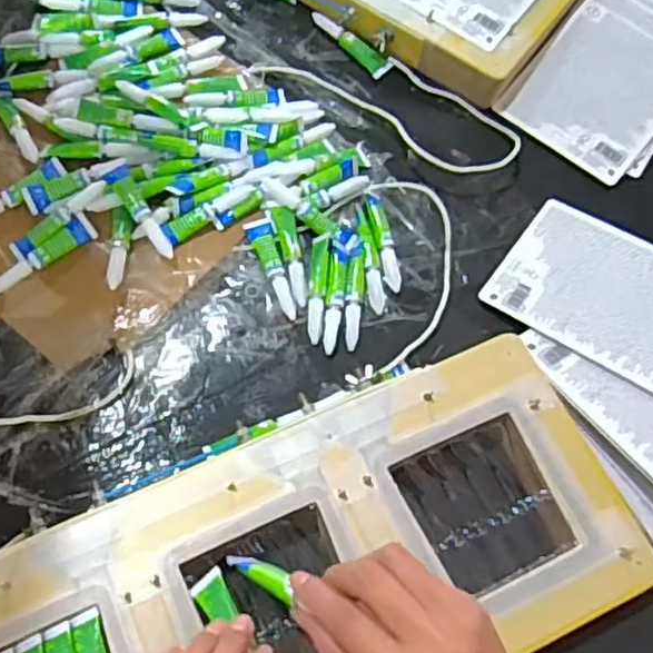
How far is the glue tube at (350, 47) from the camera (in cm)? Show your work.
Opposite edges: (314, 12), (384, 76)
Physical span ≈ 8.1 cm
Span in the image = √((384 - 314)² + (76 - 12)²) = 95 px
Focal length ≈ 720 px
Distance from the camera = focal length × physical span / span in the image = 720 × 8.1 / 95 = 61.4 cm
